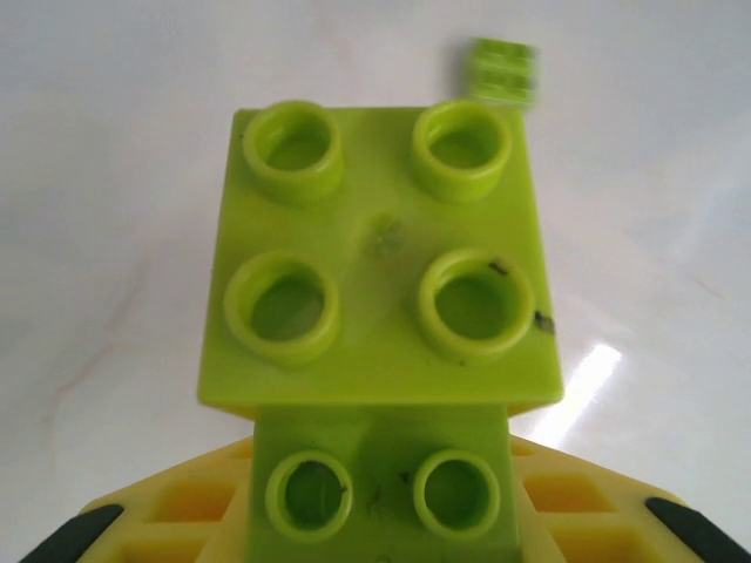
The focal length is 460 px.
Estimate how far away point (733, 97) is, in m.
0.27
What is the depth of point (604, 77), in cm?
25.8
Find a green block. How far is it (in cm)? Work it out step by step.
Location: (379, 278)
Opposite edges: (215, 260), (542, 254)
Size in pixels = √((542 - 215)² + (260 - 254)²) = 327 px
Physical size ≈ 3.9 cm
Depth = focal length × physical size / size in pixels = 460 × 3.9 / 327 = 5.5 cm
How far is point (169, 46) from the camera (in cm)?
21.8
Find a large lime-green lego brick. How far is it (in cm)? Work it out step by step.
Location: (377, 231)
Opposite edges: (214, 263), (542, 257)
Size in pixels = √((542 - 214)² + (263 - 257)²) = 328 px
Physical size ≈ 3.9 cm
Depth = focal length × physical size / size in pixels = 460 × 3.9 / 328 = 5.5 cm
